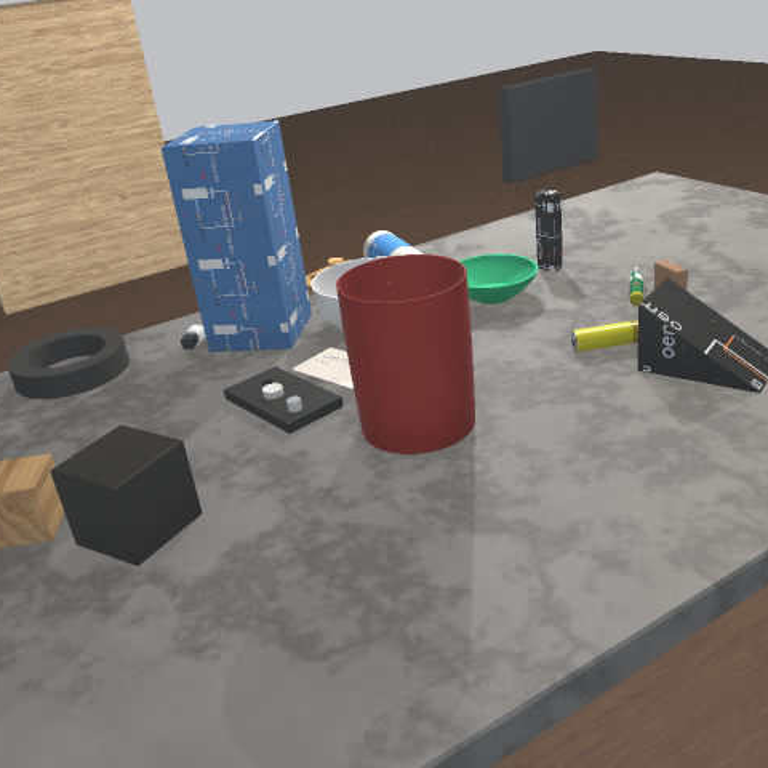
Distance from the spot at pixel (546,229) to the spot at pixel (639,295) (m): 0.15
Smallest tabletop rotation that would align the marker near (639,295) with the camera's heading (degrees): 18
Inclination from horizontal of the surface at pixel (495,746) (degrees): 90
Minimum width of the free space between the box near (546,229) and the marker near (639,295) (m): 0.08
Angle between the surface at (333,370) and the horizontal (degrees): 0
